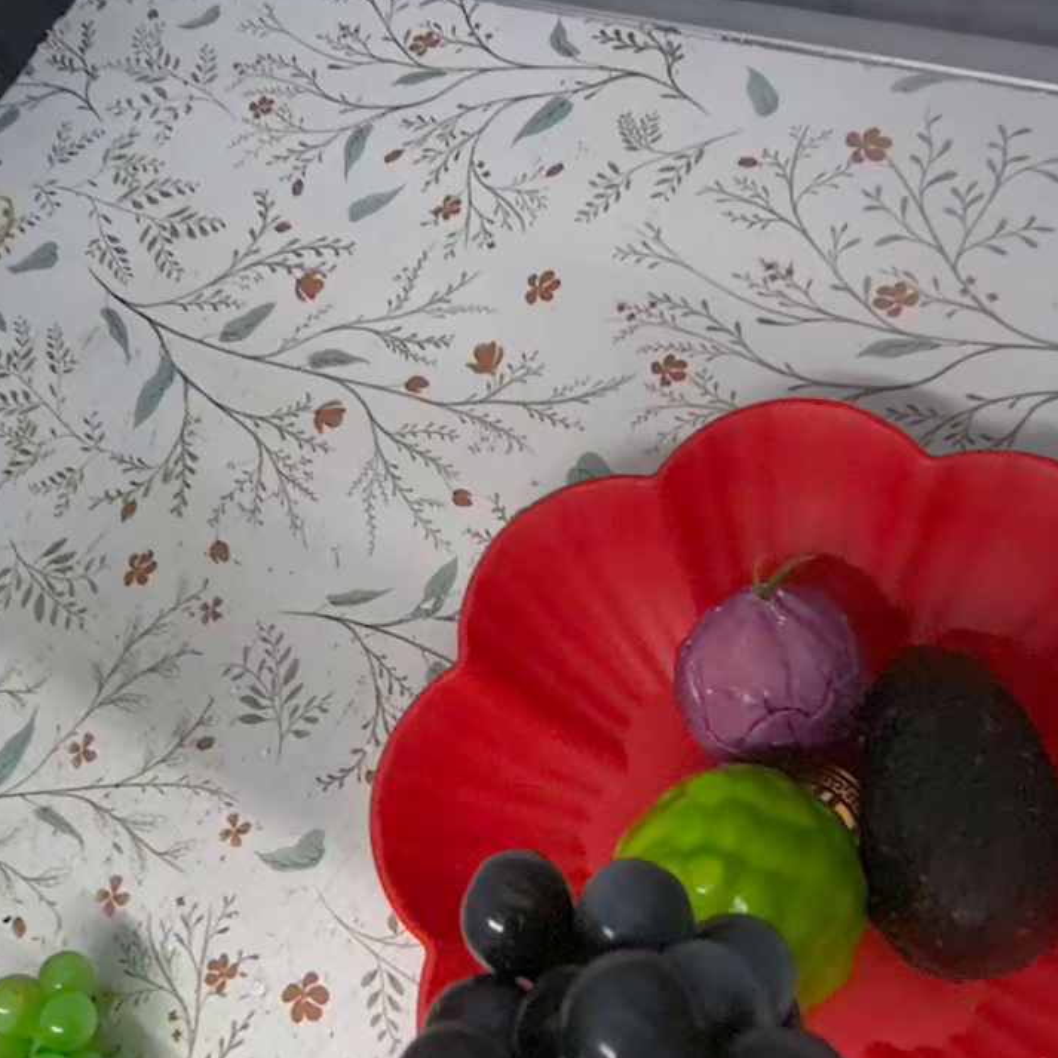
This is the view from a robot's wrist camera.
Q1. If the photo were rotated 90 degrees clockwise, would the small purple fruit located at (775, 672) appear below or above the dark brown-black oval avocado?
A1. above

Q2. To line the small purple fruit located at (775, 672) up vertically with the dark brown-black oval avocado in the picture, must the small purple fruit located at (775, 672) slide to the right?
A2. yes

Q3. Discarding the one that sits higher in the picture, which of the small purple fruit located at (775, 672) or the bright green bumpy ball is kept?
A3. the bright green bumpy ball

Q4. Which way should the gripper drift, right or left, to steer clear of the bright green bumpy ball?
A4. left

